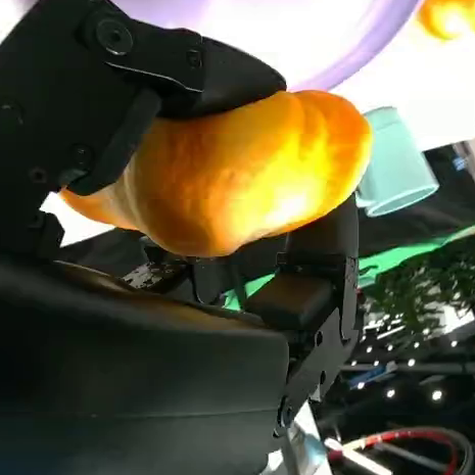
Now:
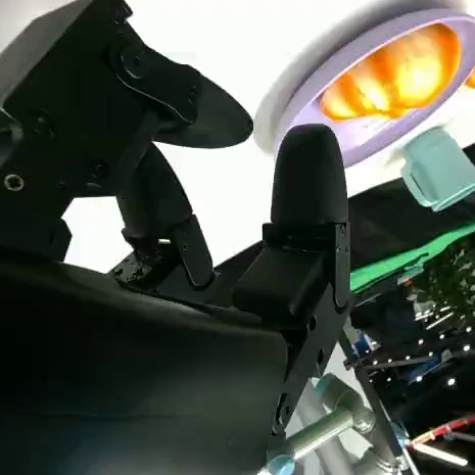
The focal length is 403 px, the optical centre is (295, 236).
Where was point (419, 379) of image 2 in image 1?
[360, 386]
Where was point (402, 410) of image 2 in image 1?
[339, 413]
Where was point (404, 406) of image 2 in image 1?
[341, 410]
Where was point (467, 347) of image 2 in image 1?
[412, 362]
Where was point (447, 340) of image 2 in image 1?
[394, 352]
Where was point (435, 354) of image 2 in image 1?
[380, 364]
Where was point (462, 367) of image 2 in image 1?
[403, 380]
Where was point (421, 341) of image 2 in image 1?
[369, 349]
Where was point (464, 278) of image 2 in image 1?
[419, 295]
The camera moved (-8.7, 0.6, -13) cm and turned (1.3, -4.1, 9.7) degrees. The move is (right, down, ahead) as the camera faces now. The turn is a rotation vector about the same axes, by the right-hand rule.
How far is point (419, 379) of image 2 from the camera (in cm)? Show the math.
Same point in image 1: (360, 386)
Lens distortion: small
With the camera's turn undone = (360, 386) rotated by (-1.3, 4.1, -9.7) degrees = (416, 383)
Disparity in y = 383 - 379 = 4 px, too small to triangulate
Estimated depth ≈ 508.3 cm
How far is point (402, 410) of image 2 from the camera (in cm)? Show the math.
Same point in image 1: (339, 413)
Lens distortion: small
With the camera's turn undone = (339, 413) rotated by (-1.3, 4.1, -9.7) degrees = (400, 414)
Disparity in y = 414 - 410 = 4 px, too small to triangulate
Estimated depth ≈ 509.9 cm
